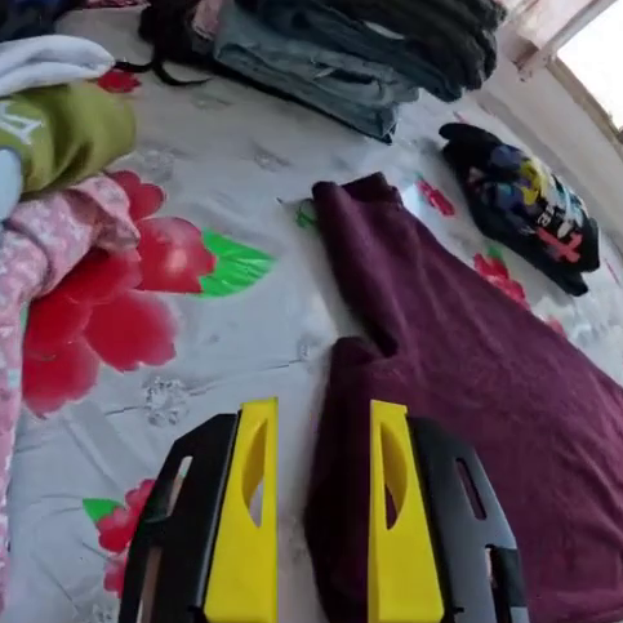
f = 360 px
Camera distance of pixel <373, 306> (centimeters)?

31 centimeters

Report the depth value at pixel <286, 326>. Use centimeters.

27 centimeters

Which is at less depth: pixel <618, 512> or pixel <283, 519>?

pixel <283, 519>

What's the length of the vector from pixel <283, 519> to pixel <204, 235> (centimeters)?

22 centimeters

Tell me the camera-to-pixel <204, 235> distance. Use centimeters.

28 centimeters

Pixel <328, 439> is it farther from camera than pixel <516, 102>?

no

